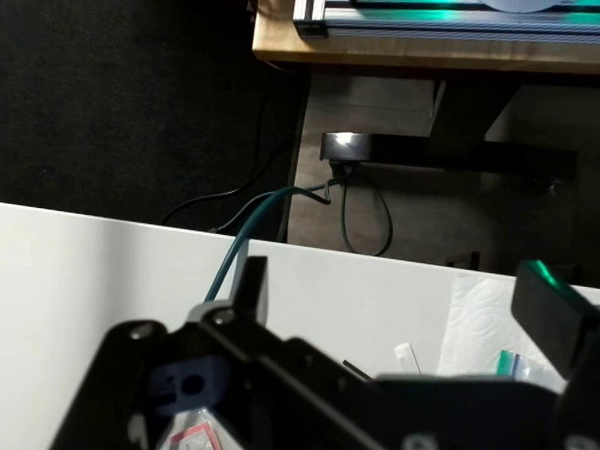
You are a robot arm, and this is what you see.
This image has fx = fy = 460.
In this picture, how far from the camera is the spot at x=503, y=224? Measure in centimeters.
120.4
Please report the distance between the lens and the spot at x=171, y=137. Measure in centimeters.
139.2
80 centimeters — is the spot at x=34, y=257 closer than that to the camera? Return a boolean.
true
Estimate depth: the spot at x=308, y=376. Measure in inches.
3.4
